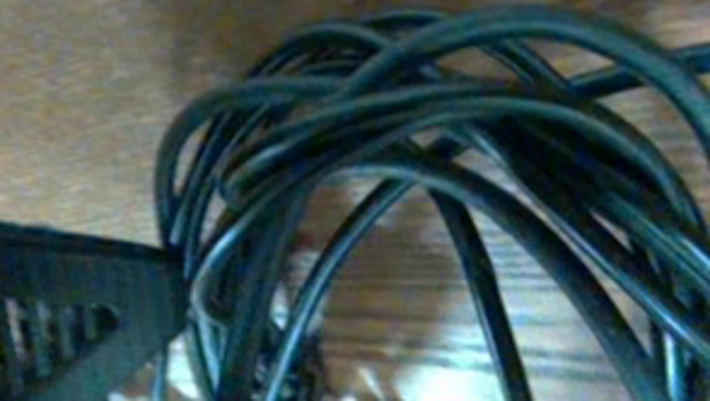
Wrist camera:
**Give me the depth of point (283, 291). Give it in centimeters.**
15.7

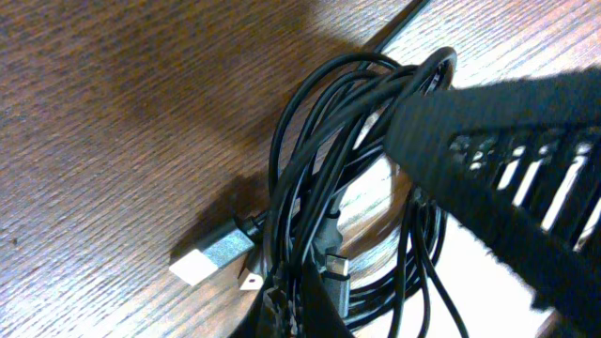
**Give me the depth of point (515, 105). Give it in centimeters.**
6.1

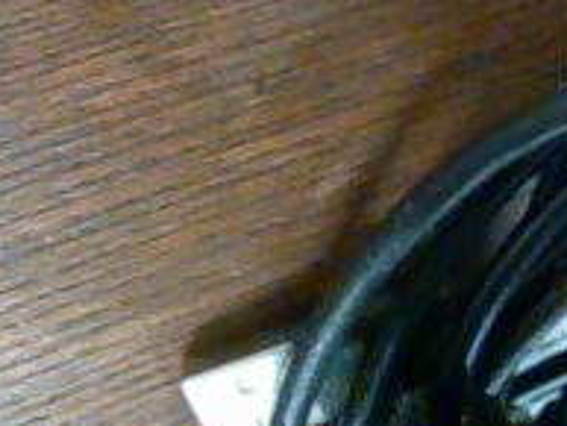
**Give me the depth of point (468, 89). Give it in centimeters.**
9.8

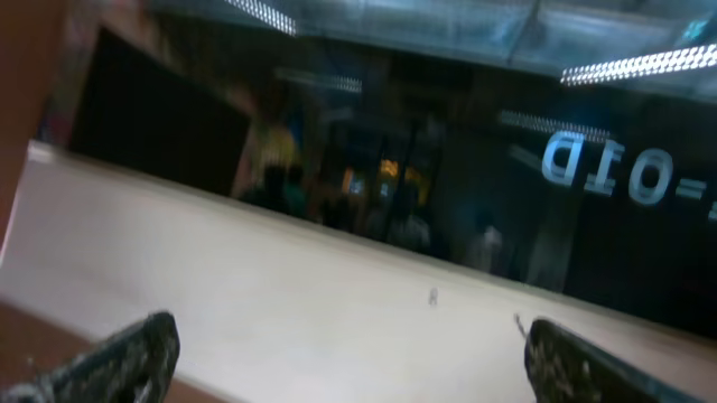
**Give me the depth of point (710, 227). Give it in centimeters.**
66.1

